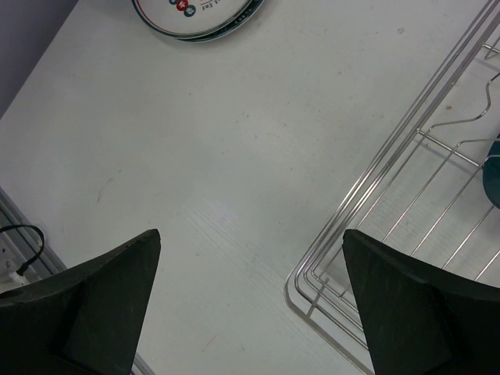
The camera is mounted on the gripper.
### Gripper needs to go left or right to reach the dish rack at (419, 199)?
right

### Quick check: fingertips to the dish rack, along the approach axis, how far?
13.2 cm

